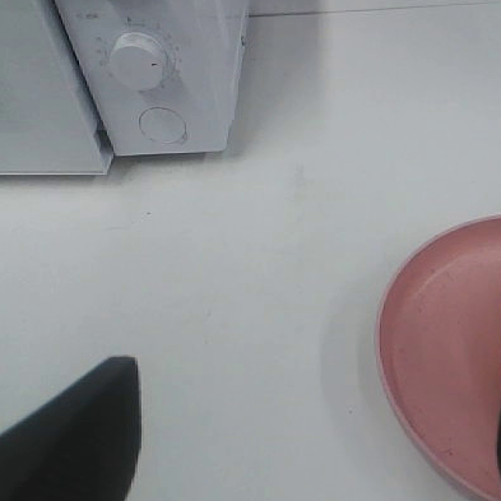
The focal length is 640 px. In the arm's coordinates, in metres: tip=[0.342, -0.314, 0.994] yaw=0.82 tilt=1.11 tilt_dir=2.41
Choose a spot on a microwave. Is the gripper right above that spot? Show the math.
Microwave: pixel (158, 47)
Spot straight below the gripper: below the image
Error right in the image ≈ -0.113 m
Error up in the image ≈ 0.336 m
Image right, in the arm's axes = (cos(yaw), sin(yaw)) = (cos(0.82), sin(0.82)) = (0.682, 0.731)
Image up, in the arm's axes = (-sin(yaw), cos(yaw)) = (-0.731, 0.682)
Move = error right * image right + error up * image up = -0.113 * (0.682, 0.731) + 0.336 * (-0.731, 0.682) = (-0.323, 0.147) m
New position = tip + move = (0.342, -0.314) + (-0.323, 0.147) = (0.019, -0.167) m
Length of the move = sqrt((-0.323)^2 + 0.147^2) = 0.355 m
Lined up (within 0.02 m)? 0.355 >= 0.02, so no
